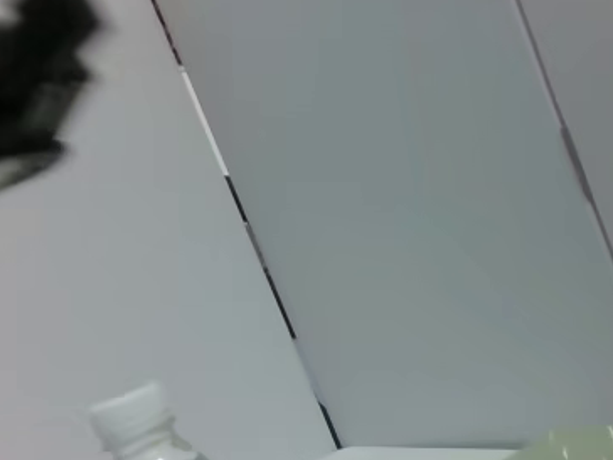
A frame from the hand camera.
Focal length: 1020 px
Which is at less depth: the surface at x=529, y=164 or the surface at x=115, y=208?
surface at x=529, y=164

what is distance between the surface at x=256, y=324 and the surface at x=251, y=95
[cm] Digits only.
21.4

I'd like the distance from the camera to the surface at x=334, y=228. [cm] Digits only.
84.1

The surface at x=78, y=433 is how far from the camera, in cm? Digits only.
86.7

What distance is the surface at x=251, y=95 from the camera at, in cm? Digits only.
87.4

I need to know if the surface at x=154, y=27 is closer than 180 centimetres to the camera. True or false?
true

